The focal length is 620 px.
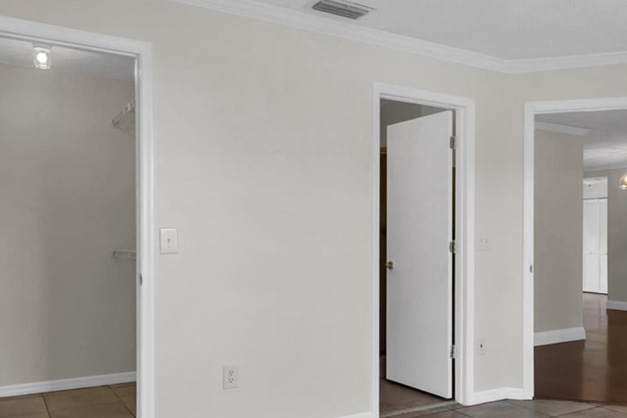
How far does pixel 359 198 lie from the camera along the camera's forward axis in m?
3.77

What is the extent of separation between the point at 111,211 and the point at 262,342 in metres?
2.09

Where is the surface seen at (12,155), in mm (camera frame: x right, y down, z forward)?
(-2114, -369, 4547)

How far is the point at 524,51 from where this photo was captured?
4.17 metres

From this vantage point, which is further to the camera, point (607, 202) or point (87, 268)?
point (607, 202)

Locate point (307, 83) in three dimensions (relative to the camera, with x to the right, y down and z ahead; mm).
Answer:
(-28, -714, 3612)

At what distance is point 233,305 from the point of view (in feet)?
10.8

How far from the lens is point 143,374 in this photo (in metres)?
3.04

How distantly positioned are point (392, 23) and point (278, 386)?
2198 millimetres

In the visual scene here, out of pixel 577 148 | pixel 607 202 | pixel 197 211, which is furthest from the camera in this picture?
pixel 607 202

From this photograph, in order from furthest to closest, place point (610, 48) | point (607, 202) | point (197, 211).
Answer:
point (607, 202)
point (610, 48)
point (197, 211)

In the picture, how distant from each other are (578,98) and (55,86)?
3.75 m

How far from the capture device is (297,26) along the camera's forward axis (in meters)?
3.58

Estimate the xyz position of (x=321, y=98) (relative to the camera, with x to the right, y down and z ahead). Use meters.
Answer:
(0.05, -0.64, 3.65)

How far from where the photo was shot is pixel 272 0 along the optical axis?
133 inches

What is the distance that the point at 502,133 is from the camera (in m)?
4.36

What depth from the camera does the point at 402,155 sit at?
4726 millimetres

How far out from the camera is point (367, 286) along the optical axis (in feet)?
12.4

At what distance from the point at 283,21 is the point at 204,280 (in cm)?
149

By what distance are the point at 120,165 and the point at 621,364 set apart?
468 centimetres

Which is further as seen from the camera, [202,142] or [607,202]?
[607,202]

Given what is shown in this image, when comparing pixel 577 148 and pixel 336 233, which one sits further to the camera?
pixel 577 148

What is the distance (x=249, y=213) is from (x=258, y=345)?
72 centimetres
